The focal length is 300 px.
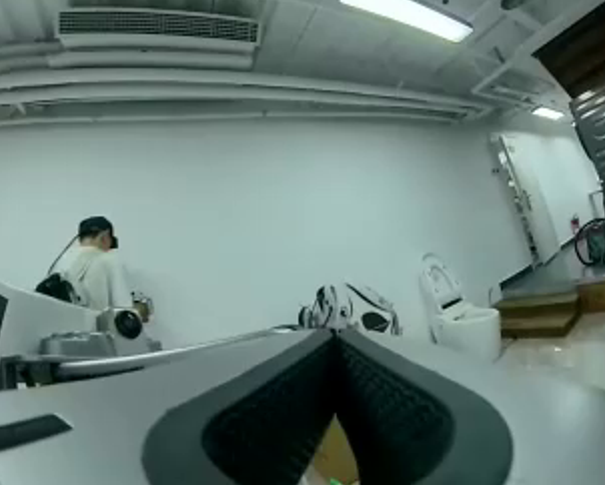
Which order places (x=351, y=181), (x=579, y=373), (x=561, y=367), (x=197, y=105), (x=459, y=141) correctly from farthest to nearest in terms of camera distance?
(x=459, y=141)
(x=351, y=181)
(x=197, y=105)
(x=561, y=367)
(x=579, y=373)

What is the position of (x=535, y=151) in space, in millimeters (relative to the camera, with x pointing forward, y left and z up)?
(4026, -3917, 1392)

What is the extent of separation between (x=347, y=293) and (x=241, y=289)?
0.837m

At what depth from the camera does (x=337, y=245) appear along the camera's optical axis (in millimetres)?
2522

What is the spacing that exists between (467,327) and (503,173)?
2.659 m

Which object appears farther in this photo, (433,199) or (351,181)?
(433,199)

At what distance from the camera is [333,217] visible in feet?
8.384

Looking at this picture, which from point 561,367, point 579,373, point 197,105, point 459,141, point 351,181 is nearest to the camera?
point 579,373

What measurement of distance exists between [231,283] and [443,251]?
2.091 metres

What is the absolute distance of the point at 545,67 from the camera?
7.764ft

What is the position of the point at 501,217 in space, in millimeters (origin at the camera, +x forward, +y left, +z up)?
(3460, -2598, 243)

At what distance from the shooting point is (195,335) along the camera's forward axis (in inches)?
80.20

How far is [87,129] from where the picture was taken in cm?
196.3

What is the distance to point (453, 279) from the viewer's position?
107.17 inches

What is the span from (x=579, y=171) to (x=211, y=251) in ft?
22.683

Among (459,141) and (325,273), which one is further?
(459,141)

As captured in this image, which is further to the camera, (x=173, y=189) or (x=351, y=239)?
(x=351, y=239)

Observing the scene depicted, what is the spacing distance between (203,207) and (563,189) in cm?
574.2

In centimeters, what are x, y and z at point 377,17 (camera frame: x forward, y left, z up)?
(188.3, -56.1, 174.3)

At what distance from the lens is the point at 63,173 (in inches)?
73.49

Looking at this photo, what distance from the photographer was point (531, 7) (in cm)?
177.9

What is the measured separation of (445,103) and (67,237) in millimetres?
3653

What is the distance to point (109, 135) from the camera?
2.018 meters
